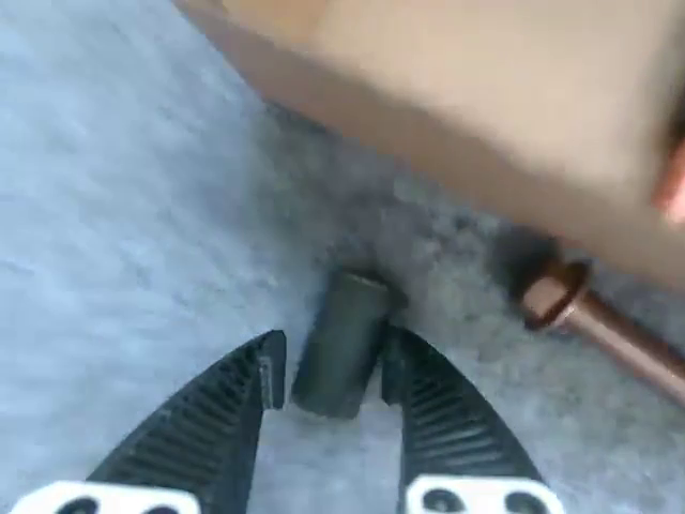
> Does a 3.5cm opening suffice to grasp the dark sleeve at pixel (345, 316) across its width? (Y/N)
Y
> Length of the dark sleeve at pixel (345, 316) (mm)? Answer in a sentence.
End to end, the dark sleeve at pixel (345, 316) spans about 38mm.
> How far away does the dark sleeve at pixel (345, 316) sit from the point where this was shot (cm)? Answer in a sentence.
Looking through the camera, the dark sleeve at pixel (345, 316) is about 12.5cm away.
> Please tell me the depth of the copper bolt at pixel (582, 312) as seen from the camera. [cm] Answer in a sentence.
The z-distance from the camera to the copper bolt at pixel (582, 312) is 11.8cm.
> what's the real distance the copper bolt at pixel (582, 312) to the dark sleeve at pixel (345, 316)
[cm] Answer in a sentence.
The direct distance between the copper bolt at pixel (582, 312) and the dark sleeve at pixel (345, 316) works out to 5.8cm.
